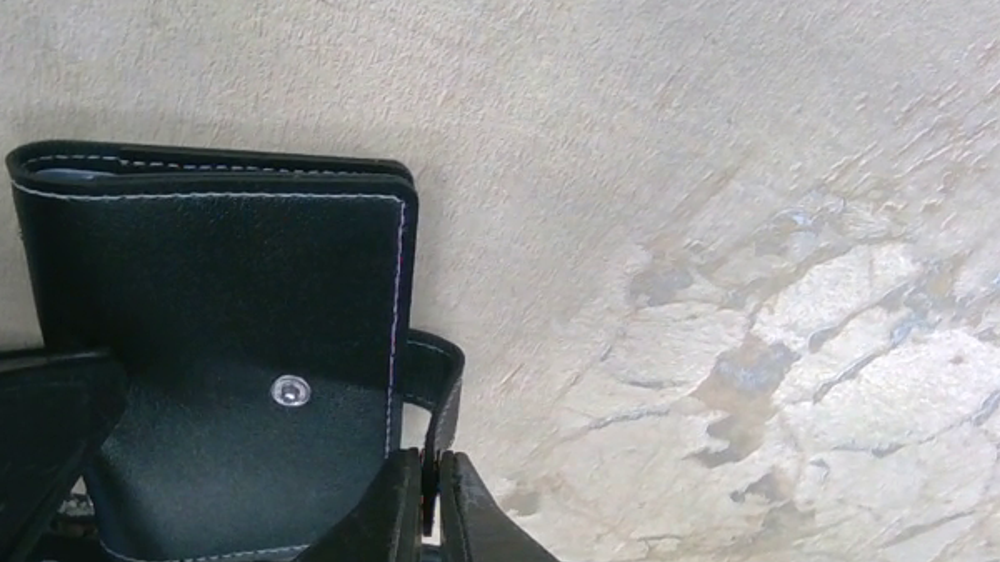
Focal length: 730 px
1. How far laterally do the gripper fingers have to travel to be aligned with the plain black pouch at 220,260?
Roughly 4.2 cm left.
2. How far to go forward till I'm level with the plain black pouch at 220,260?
Close to 2.8 cm.
